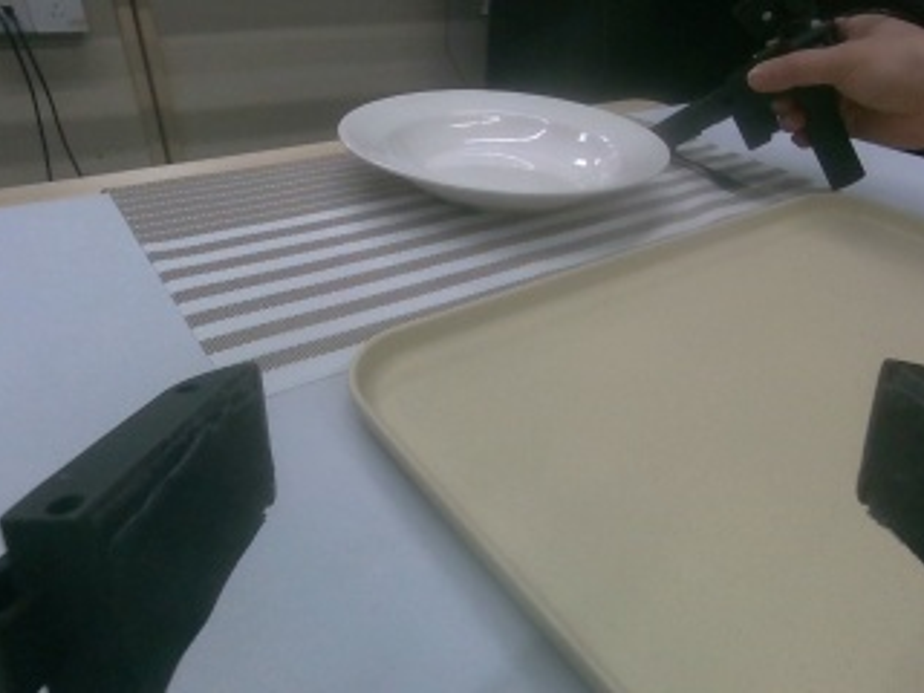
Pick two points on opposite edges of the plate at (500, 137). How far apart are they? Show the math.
True size ≈ 20.4 cm
Edge pixels: (338, 134), (668, 167)
Size in the image = √((668 - 338)² + (167 - 134)²) = 332 px
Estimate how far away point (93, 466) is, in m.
0.064
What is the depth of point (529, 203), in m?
0.347
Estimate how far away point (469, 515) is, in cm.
17.8
